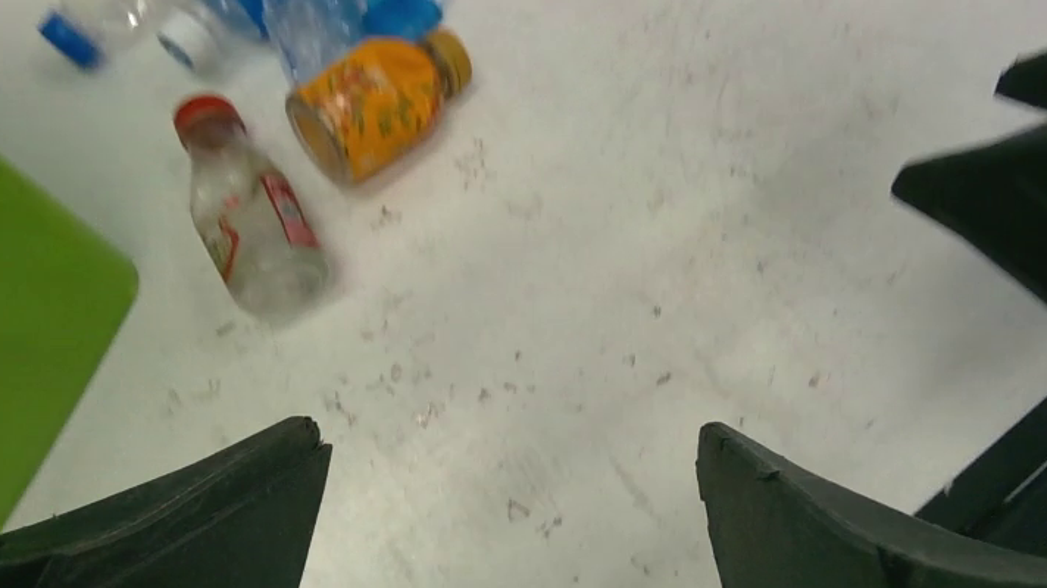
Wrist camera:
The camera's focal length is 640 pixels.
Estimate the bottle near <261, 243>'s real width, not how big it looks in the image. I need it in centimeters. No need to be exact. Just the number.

6

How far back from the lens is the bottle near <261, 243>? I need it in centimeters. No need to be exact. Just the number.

35

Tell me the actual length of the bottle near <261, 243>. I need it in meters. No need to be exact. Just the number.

0.15

